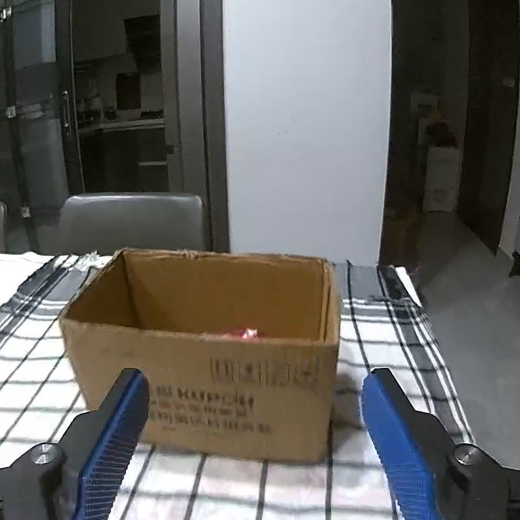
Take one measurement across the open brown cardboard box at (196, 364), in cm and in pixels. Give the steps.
True span ≈ 20.6 cm
Edges: (191, 452), (204, 251)
Span in pixels = √((204 - 191)² + (452 - 251)²) = 201 px
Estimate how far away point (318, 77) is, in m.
1.283
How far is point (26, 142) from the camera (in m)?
1.622
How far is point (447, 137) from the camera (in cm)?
320.9
